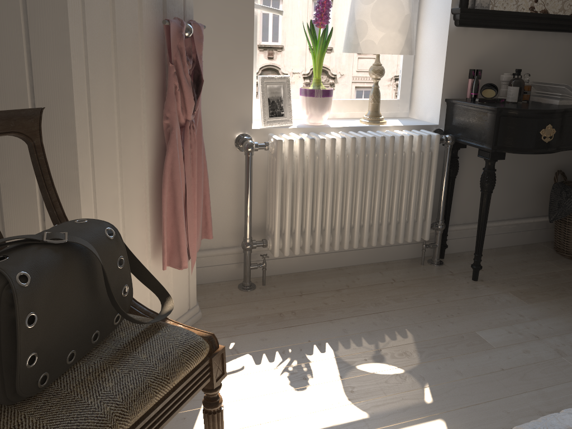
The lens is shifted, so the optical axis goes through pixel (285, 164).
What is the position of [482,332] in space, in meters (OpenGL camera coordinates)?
(0.76, -0.64, -1.90)

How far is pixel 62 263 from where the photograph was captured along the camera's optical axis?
818 millimetres

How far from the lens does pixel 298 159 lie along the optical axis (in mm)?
2058

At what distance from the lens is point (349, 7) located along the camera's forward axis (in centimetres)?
241

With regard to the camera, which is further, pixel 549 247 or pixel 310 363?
pixel 549 247

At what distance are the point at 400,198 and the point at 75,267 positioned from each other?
1718 millimetres

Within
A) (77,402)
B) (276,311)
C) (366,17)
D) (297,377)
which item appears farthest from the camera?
(366,17)

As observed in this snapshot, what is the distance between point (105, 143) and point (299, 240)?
101 cm

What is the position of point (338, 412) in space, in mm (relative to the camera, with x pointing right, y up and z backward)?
(154, -730, -1454)

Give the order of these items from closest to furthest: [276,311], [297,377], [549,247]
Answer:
[297,377], [276,311], [549,247]

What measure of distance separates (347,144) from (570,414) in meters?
1.38

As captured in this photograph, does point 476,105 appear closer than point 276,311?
No

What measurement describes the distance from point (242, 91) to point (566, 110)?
1402mm

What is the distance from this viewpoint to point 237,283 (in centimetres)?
222

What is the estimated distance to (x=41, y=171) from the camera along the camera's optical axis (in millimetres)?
1101

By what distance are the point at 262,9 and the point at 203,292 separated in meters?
1.28

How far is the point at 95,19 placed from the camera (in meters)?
1.30

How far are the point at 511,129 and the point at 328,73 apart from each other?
0.88 metres

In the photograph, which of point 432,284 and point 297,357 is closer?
point 297,357

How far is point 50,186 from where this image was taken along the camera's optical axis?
43.8 inches

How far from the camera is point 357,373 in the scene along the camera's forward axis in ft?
5.35

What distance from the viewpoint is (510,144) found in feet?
6.94

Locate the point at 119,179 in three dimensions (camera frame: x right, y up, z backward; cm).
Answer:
(-50, -4, -146)
